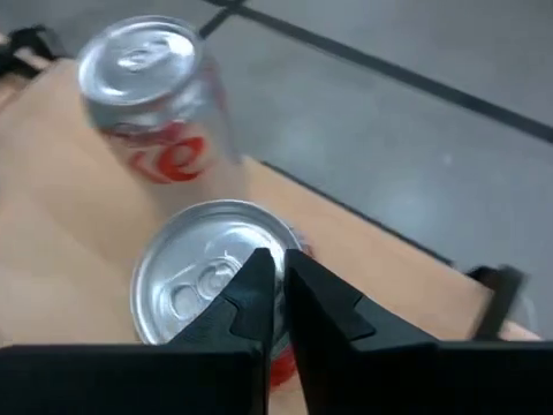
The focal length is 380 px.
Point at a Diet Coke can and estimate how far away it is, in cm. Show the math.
Position in the image: (149, 74)
Edge pixels: (101, 131), (223, 98)
Size in the image = √((223 - 101)² + (131 - 98)²) = 126 px
Physical size ≈ 5.7 cm
Distance from the camera = focal length · physical size / size in the image = 380 · 5.7 / 126 = 17.2 cm
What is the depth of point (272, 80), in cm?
163.5
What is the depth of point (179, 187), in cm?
19.8
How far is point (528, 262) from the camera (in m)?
1.17
